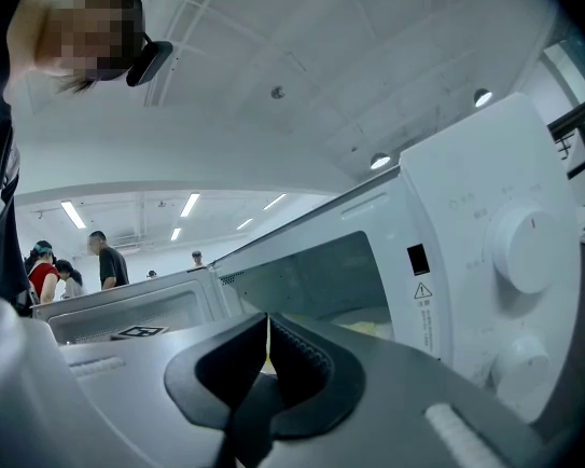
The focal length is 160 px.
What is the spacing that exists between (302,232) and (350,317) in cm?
26.0

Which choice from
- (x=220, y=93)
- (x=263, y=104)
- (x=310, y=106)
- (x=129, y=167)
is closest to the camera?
(x=129, y=167)

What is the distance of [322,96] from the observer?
2.639 metres

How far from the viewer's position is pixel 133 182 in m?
1.193

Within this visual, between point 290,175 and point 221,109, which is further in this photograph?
point 290,175

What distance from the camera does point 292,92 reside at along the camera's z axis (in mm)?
2373

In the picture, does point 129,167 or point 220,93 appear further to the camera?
point 220,93

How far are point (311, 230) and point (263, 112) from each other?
10.953ft

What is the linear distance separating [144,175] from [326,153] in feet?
14.137

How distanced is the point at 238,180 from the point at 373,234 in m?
2.420

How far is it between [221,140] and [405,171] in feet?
9.011

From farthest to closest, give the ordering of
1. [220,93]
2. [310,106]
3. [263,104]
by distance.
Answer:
[310,106], [263,104], [220,93]

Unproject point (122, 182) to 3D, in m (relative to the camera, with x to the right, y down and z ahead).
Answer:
(-1.726, -0.543, 1.104)

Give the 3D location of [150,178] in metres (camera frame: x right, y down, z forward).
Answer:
(-1.527, -0.619, 1.331)

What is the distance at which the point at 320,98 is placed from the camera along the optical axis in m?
2.684

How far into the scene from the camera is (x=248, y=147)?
2527 millimetres

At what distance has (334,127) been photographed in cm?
353.2

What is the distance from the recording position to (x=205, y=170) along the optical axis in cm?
187.8

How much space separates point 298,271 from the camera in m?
0.481

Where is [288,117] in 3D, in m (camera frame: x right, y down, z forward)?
(-0.030, -2.341, 2.871)

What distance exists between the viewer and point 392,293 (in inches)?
4.72

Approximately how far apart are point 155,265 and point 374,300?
6.606 metres
